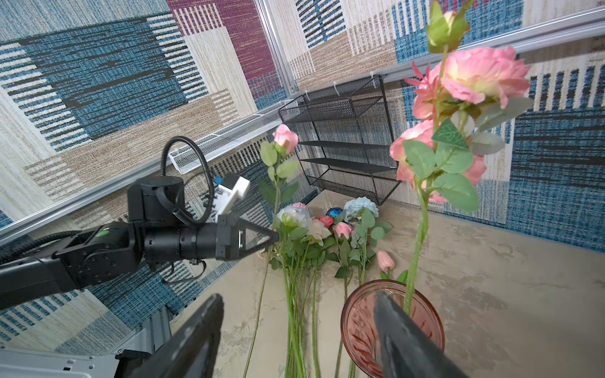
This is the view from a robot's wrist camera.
Question: Which way is the big leaf near 454,186, left or right of the gripper jaws?
Answer: right

Question: Should the gripper go up or down in the onboard camera view so it's aimed squarely at the big leaf near 454,186?
Answer: up

Question: Along the gripper's pointing direction, how far is the fingertip plane from the big leaf near 454,186? (in cm) Digits only.
Answer: 8.7

